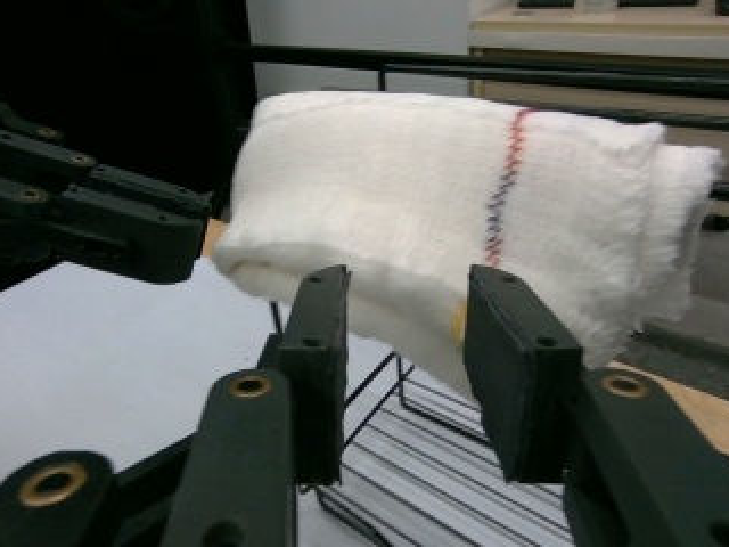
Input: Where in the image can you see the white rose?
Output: White rose not visible
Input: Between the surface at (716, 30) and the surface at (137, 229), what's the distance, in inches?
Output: 49.8
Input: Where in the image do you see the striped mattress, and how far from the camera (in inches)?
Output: No striped mattress visible
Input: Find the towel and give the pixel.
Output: (454, 194)
